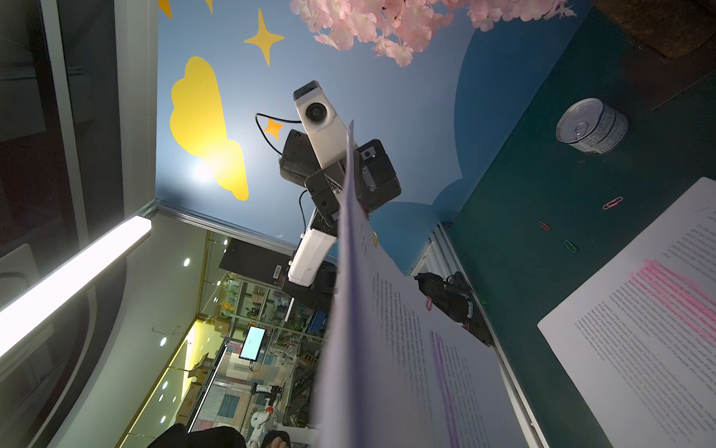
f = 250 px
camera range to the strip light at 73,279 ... 57 cm.
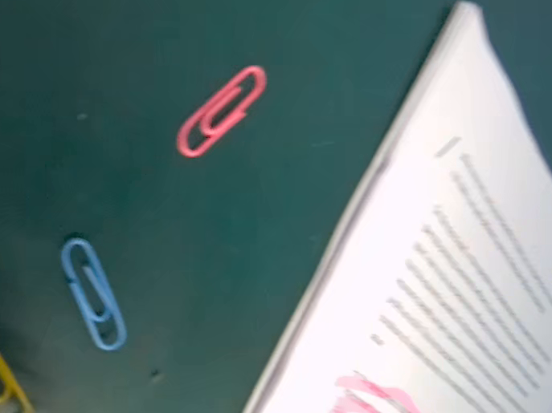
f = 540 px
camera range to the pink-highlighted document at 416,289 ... 21 cm.
